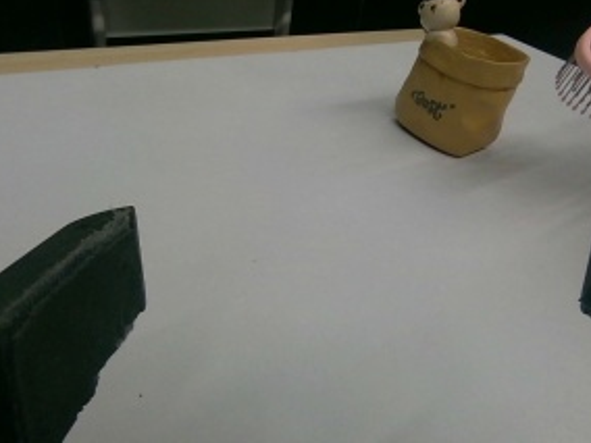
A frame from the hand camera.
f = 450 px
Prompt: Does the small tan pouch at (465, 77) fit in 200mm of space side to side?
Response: Yes

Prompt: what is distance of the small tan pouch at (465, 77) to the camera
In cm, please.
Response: 31.4cm

